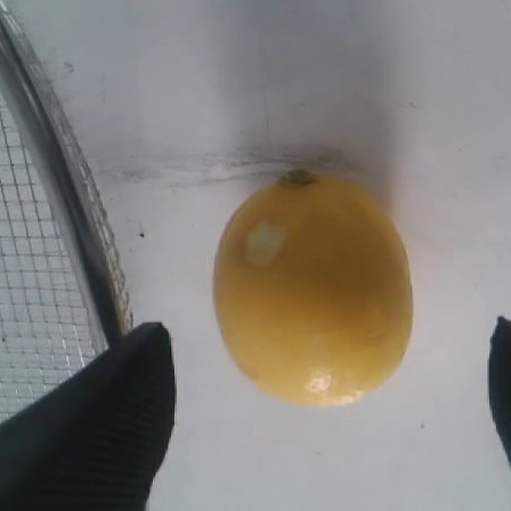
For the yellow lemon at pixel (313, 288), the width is 51 mm.
